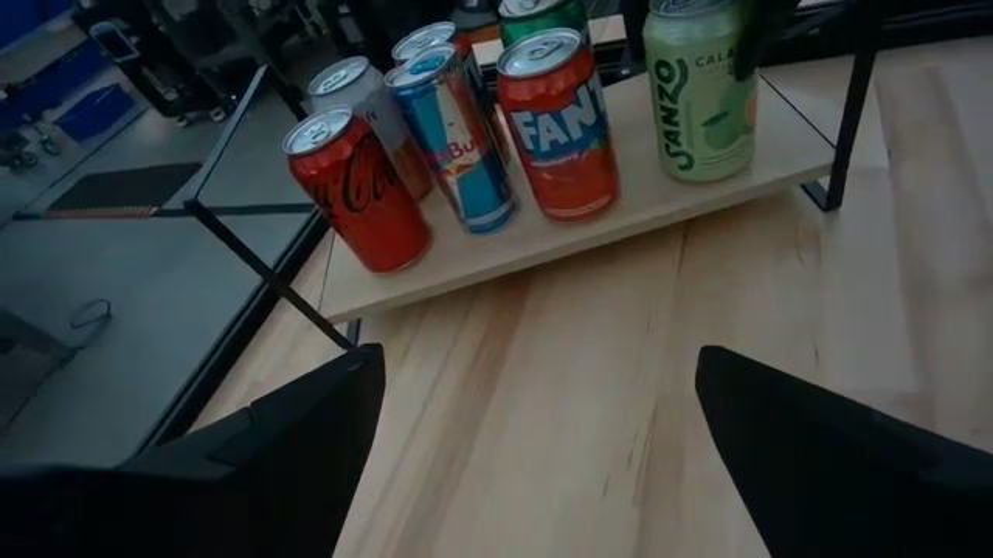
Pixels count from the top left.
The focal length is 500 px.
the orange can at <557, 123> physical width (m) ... 0.062
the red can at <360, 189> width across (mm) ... 60
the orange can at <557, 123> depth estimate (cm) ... 31.1
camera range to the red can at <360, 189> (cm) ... 35.0
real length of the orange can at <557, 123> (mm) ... 128
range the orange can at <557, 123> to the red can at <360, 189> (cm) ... 14.3
